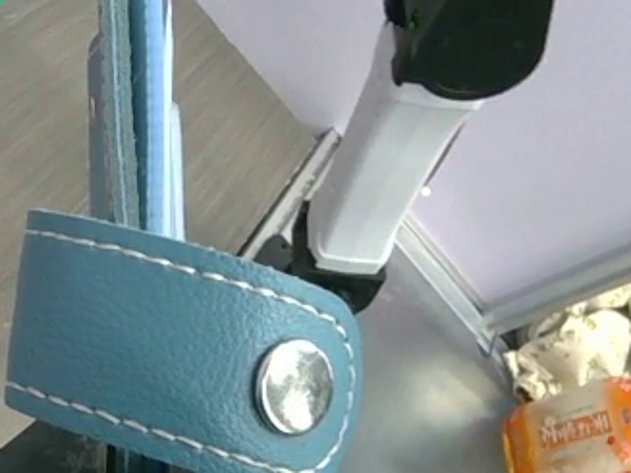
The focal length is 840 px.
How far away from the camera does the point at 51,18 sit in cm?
72.9

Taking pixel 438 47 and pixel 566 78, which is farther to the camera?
pixel 566 78

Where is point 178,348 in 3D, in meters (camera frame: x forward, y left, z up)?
(0.087, 0.015, -0.012)

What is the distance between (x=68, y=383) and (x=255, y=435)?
0.021m

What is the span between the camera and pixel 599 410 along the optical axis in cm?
88.5

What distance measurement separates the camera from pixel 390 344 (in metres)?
0.884

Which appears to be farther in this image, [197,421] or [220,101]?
[220,101]

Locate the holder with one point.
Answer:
(132, 87)

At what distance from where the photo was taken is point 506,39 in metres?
0.435

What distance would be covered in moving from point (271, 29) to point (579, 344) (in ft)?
1.618

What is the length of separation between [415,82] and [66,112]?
1.138 ft

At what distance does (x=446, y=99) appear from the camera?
1.574ft

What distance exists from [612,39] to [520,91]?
93 mm

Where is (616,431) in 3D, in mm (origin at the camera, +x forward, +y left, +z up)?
(864, -282, -188)

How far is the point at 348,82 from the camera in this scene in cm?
93.7

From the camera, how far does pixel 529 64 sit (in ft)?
1.470

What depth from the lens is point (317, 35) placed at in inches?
35.92

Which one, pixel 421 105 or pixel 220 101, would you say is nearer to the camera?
pixel 421 105
